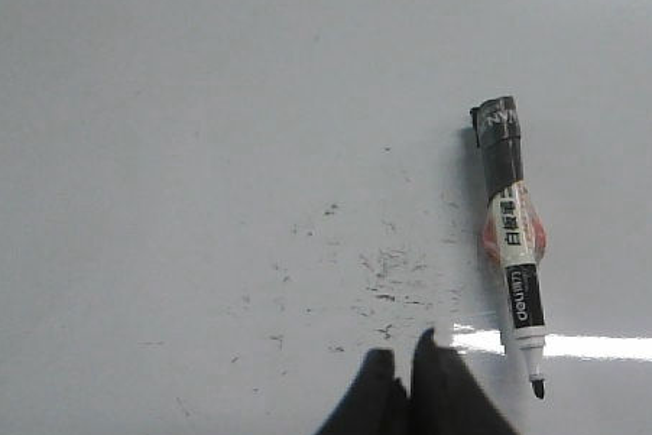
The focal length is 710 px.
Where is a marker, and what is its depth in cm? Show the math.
Pixel: (512, 233)
Endpoints: (482, 104), (542, 358)
Size in the image = √((542 − 482)² + (358 − 104)²) = 261 px
Actual size ≈ 11.9 cm
Distance = focal length × actual size ÷ size in the image = 710 × 11.9 ÷ 261 = 32.4 cm
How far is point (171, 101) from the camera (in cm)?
35.2
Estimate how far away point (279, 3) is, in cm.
36.2
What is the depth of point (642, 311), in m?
0.34
